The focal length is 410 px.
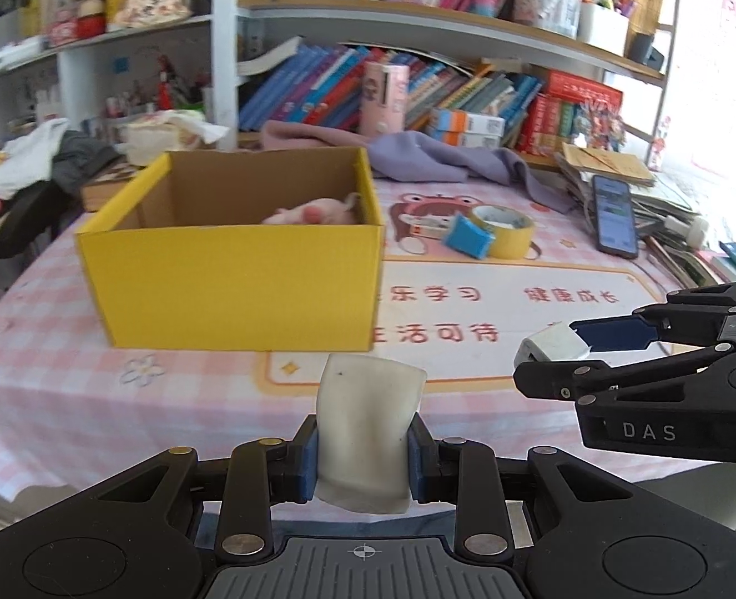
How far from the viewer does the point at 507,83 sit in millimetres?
772

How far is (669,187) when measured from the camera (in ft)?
2.21

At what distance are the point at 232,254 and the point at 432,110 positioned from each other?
641 millimetres

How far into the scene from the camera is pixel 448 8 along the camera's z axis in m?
0.67

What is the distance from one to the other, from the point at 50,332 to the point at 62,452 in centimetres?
12.4

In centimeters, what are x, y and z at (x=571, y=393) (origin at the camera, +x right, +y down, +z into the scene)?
(8.9, 4.0, 16.2)

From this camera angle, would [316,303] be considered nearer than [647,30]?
Yes

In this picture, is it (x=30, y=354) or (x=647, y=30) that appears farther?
(x=647, y=30)

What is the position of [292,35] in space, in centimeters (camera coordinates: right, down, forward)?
(-18.0, -63.6, 84.0)

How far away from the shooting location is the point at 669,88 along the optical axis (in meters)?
0.66

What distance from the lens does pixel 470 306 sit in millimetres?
419

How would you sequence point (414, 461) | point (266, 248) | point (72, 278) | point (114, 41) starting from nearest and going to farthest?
point (414, 461), point (266, 248), point (72, 278), point (114, 41)

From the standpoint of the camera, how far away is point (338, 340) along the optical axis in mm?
341

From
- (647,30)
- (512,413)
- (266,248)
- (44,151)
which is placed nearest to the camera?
(266,248)

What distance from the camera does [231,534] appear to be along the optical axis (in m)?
0.06

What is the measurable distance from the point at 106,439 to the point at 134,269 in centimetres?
16.1

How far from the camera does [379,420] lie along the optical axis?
0.424ft

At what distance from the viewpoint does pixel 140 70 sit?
84.9 centimetres

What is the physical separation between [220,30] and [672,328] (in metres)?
0.78

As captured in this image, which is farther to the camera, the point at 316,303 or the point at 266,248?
the point at 316,303

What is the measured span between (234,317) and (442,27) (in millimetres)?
740

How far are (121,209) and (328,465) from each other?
324 mm

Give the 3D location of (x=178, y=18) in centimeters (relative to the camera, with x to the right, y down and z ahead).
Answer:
(-34.9, -52.9, 58.0)
